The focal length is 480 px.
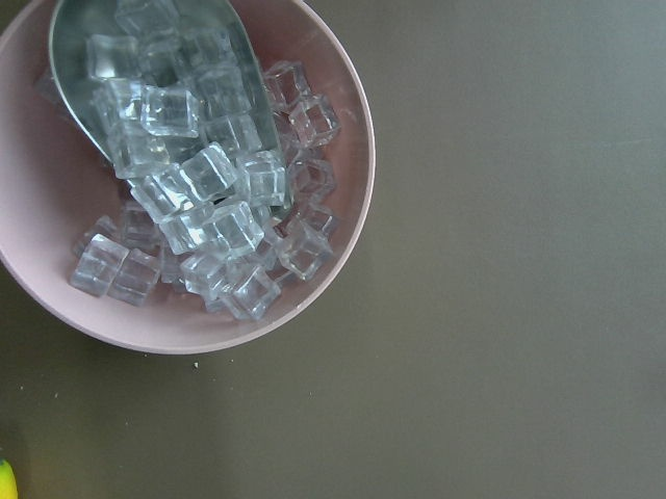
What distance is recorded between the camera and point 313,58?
26.6 cm

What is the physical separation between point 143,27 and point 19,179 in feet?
0.339

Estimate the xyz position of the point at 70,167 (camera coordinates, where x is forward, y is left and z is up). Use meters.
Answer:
(0.288, 0.158, 0.048)

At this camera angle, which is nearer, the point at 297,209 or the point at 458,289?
the point at 297,209

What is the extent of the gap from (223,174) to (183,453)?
21.4 centimetres

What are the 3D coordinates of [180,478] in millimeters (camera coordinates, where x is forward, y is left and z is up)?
(341, 109, -164)

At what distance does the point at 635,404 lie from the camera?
14.24 inches

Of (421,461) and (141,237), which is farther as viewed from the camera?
(421,461)

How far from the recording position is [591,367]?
14.10 inches

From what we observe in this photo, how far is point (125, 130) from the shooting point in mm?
240

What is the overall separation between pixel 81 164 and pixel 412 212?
0.715 ft

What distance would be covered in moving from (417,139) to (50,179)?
234 mm

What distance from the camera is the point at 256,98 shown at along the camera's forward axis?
0.247 m

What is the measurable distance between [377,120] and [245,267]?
148 millimetres

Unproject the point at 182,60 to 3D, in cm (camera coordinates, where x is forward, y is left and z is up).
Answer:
(24.5, 7.7, 9.6)

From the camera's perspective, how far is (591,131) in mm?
349

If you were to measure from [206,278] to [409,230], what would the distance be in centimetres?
15.2

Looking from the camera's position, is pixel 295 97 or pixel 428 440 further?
pixel 428 440

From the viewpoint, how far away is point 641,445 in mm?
364

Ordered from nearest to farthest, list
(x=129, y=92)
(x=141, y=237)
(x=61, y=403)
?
(x=129, y=92) → (x=141, y=237) → (x=61, y=403)

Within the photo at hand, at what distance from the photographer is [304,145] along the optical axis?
0.288 m

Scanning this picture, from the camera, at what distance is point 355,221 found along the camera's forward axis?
9.82 inches

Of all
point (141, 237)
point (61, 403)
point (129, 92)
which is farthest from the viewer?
point (61, 403)
